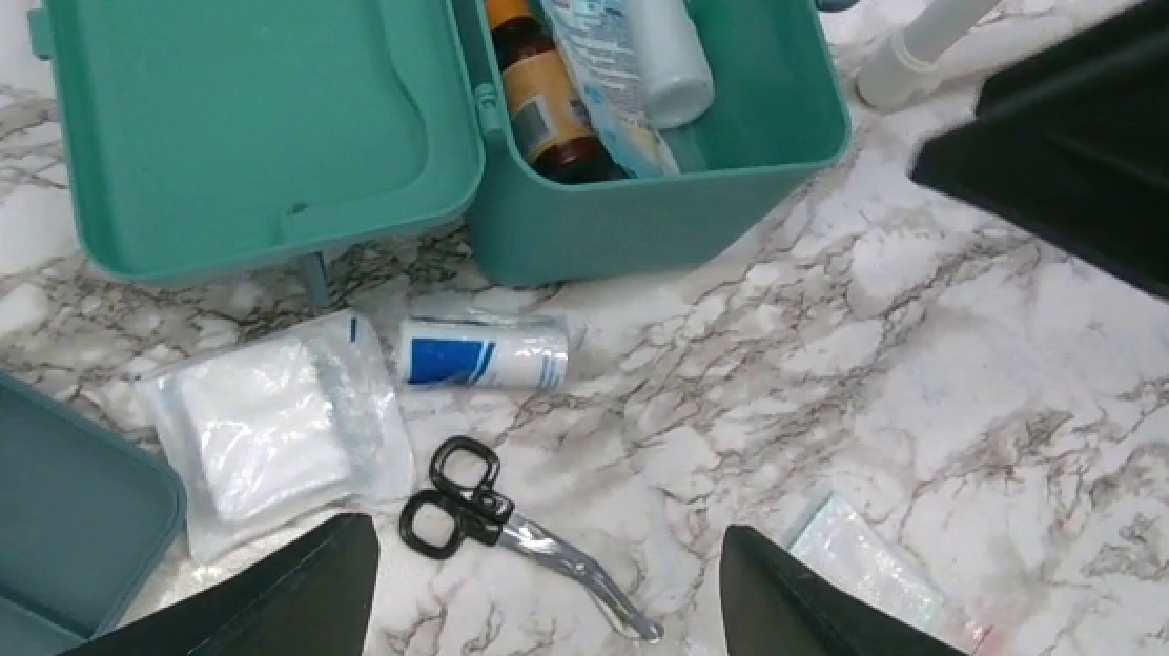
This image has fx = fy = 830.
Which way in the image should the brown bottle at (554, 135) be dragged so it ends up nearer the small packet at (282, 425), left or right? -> left
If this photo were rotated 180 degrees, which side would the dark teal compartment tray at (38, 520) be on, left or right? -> right
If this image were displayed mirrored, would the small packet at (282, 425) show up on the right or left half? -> right
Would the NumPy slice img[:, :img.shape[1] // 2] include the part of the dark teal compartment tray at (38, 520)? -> yes
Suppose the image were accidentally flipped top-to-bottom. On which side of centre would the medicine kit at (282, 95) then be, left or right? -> left
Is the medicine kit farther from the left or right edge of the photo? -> right
